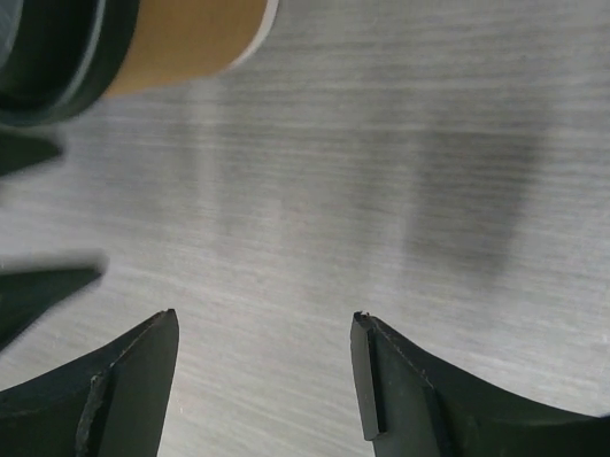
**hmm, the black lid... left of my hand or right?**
Left.

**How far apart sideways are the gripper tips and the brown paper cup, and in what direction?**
2.2 cm to the left.

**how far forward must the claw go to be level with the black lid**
About 2.2 cm.

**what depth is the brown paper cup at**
About 13.0 cm.

